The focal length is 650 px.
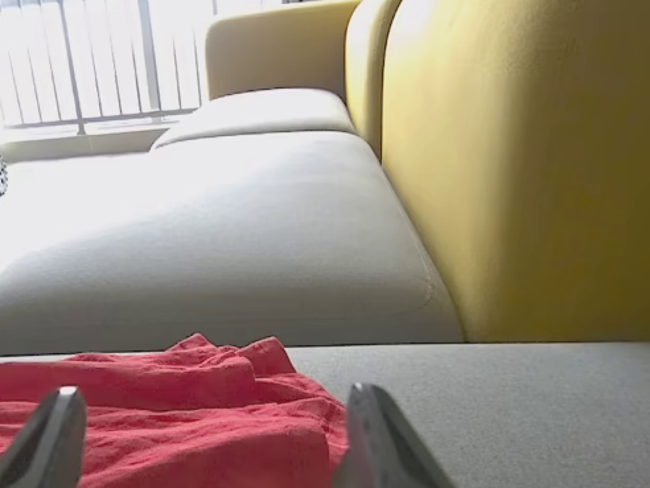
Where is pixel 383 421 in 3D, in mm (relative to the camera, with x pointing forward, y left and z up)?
(98, -9, -27)

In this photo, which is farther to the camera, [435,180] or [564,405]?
[435,180]

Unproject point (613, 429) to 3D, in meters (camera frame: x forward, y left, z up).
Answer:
(0.369, -0.154, -0.100)

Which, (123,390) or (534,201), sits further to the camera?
(534,201)

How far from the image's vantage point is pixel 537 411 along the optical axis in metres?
0.385

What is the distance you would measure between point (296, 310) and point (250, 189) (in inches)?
15.35

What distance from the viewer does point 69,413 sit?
9.4 centimetres

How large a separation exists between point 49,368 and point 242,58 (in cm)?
272.4

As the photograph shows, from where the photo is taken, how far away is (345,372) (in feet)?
1.449

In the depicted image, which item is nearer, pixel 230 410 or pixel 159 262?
pixel 230 410

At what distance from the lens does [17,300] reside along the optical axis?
67.7 cm

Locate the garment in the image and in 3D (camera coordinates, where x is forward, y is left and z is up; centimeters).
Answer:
[151,458], at (27.0, 7.5, -9.4)

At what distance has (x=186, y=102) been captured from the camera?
4097mm

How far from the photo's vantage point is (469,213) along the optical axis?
0.711 m

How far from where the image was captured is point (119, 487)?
256 millimetres

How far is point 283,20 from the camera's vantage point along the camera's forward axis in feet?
9.490

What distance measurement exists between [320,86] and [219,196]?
2006mm

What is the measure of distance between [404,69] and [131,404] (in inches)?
38.93
